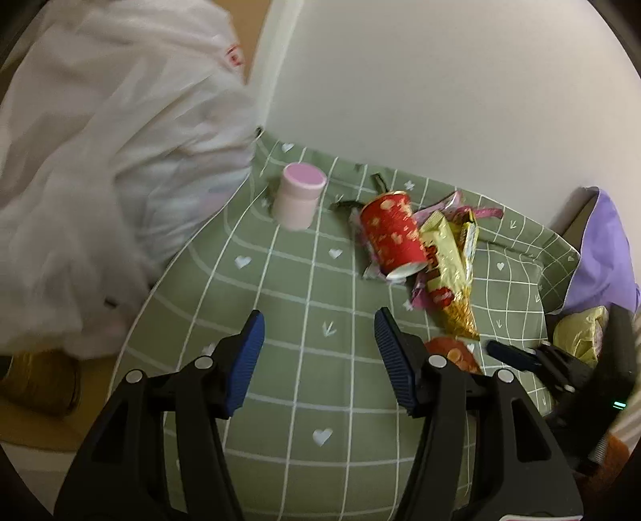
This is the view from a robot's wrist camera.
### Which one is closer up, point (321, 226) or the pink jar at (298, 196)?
pink jar at (298, 196)

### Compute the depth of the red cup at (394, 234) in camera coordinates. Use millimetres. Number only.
252

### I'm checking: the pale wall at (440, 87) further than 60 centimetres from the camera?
Nope

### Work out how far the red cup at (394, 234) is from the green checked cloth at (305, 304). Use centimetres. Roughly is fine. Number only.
12

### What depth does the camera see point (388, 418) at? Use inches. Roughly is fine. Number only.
7

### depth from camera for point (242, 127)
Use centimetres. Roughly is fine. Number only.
16

